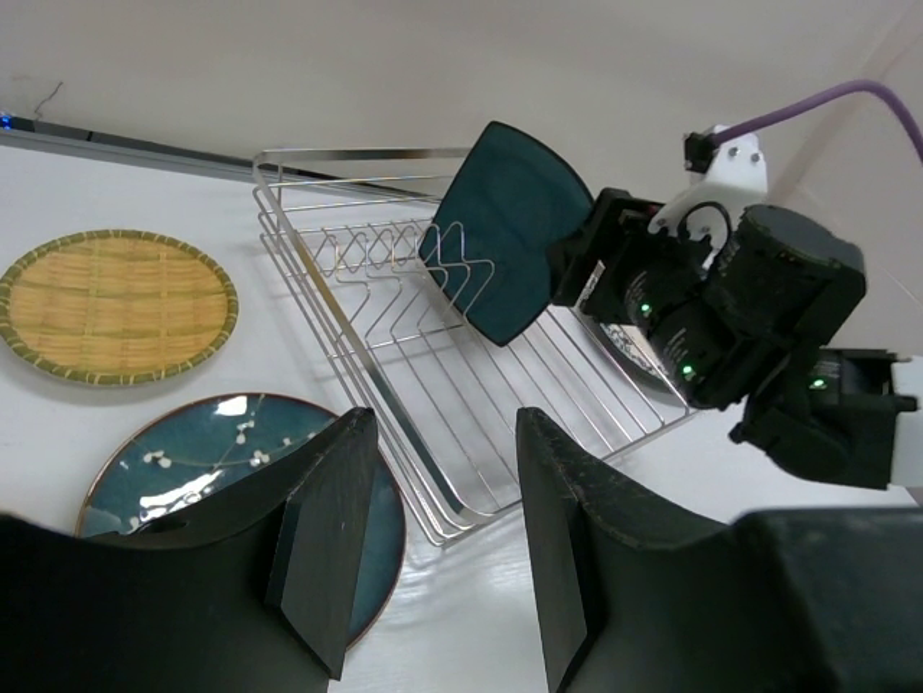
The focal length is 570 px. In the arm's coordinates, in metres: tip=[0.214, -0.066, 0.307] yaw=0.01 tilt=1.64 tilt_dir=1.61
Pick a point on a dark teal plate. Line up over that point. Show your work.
Dark teal plate: pixel (209, 443)
Spot straight below the gripper: (295, 689)
Error right in the picture ~ -0.097 m
Error up in the picture ~ 0.155 m
Picture right, in the arm's axes = (cos(yaw), sin(yaw)) = (cos(0.01), sin(0.01)) = (1.000, 0.010)
Picture up, in the arm's axes = (-sin(yaw), cos(yaw)) = (-0.010, 1.000)
Move = error right * picture right + error up * picture up = -0.097 * (1.000, 0.010) + 0.155 * (-0.010, 1.000) = (-0.099, 0.154) m
New position = tip + move = (0.214, -0.066) + (-0.099, 0.154) = (0.115, 0.088) m
Length of the move = sqrt((-0.099)**2 + 0.154**2) = 0.183 m
Lined up before moving (within 0.02 m)? 0.183 >= 0.02, so no
